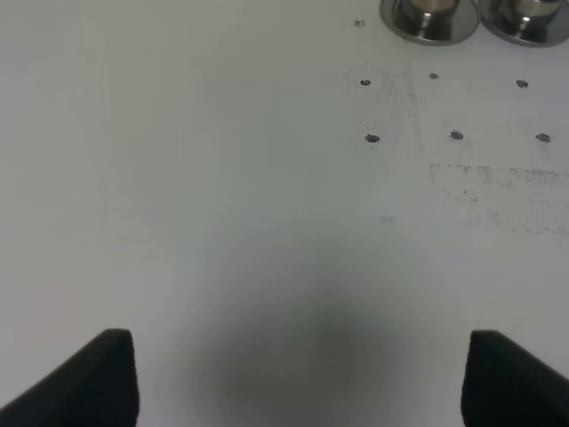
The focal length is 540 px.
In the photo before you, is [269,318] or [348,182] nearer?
[269,318]

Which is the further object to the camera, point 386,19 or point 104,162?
point 386,19

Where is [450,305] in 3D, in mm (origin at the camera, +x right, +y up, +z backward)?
(106, -61, -347)

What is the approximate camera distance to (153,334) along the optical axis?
0.331 meters

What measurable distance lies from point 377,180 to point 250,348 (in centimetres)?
16.0

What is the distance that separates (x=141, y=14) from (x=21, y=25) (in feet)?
0.359

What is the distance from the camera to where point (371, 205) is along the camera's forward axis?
39.2 centimetres

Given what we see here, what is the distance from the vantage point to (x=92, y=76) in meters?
0.467

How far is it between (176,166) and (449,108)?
22.9 cm

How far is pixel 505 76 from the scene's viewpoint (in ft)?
1.565

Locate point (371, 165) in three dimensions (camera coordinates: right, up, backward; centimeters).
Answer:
(6.7, 3.5, -41.5)

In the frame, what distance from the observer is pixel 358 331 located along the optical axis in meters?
0.335

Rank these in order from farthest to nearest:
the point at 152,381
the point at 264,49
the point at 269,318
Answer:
the point at 264,49 → the point at 269,318 → the point at 152,381

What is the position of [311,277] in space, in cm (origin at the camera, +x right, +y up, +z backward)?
(1.9, -4.5, -35.6)

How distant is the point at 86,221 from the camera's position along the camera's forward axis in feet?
1.244

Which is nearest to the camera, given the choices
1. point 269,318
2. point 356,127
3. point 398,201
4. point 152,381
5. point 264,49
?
point 152,381

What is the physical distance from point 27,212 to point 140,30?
0.698 feet

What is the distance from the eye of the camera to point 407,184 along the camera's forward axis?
0.405m

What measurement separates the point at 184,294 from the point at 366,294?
0.385 ft

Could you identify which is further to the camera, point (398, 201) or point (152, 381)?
point (398, 201)

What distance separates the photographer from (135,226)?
0.377 meters

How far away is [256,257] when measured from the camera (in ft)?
1.196

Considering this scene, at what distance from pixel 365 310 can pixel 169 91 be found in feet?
0.819
